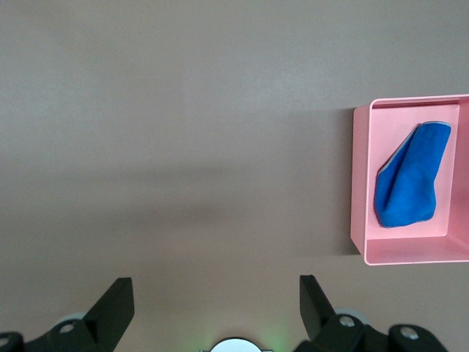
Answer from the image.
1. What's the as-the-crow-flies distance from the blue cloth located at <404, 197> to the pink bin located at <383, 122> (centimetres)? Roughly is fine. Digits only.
17
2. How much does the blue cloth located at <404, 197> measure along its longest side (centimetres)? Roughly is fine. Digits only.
22
